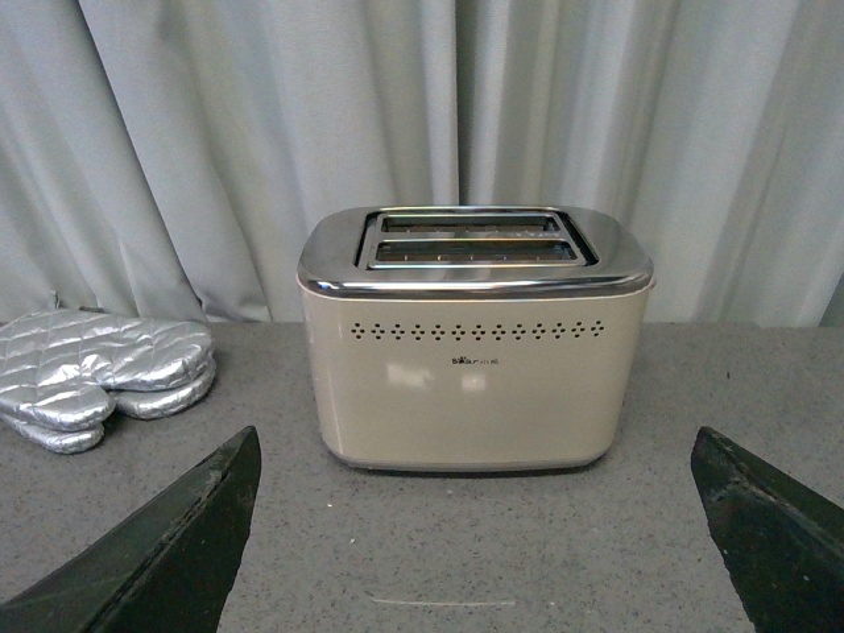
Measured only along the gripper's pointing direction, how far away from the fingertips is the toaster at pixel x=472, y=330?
Approximately 22.3 centimeters.
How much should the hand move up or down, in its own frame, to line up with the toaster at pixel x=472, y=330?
Down by 10.9 centimeters.
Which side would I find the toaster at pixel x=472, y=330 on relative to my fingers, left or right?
Right.
